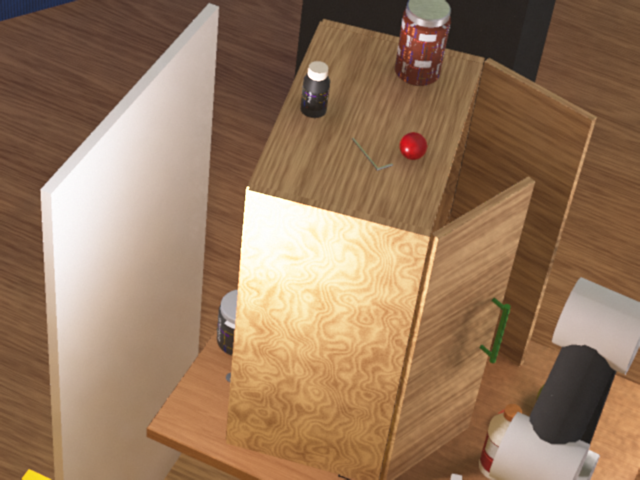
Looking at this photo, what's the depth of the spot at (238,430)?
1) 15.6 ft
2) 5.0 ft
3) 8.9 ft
3

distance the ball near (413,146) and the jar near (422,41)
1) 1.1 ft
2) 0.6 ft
2

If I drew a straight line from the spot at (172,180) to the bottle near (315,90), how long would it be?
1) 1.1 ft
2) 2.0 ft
2

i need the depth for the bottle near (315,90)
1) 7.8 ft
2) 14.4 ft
1

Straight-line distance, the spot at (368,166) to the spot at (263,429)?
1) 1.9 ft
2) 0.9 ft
1

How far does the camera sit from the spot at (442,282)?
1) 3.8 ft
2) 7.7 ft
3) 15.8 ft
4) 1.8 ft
2

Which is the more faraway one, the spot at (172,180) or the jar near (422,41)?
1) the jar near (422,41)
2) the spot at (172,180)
2

